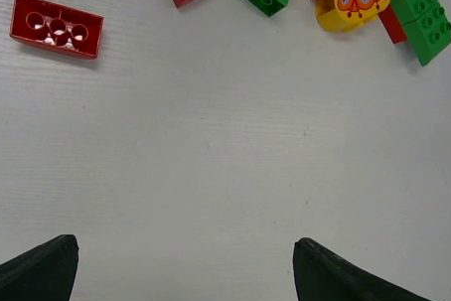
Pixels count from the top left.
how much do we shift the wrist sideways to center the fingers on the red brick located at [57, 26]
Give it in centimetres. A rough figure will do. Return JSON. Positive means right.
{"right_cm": -10}

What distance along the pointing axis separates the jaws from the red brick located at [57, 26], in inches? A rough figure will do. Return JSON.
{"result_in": 8}

